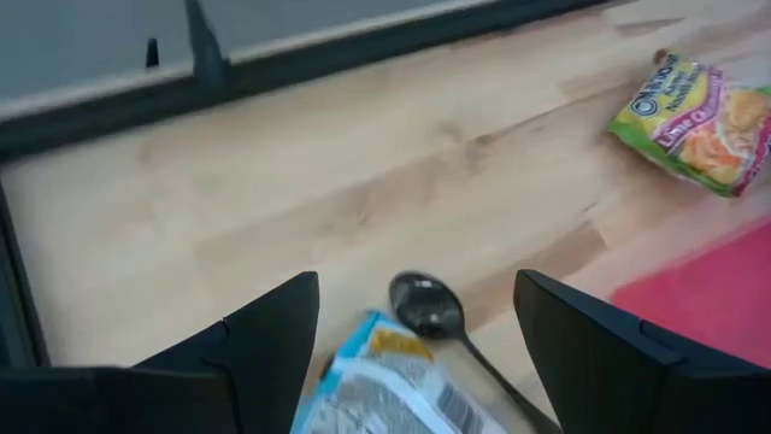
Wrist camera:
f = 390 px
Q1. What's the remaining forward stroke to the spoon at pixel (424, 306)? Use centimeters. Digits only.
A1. 13.4

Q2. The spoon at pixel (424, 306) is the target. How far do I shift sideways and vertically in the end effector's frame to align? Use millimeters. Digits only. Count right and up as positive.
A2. (14, -90)

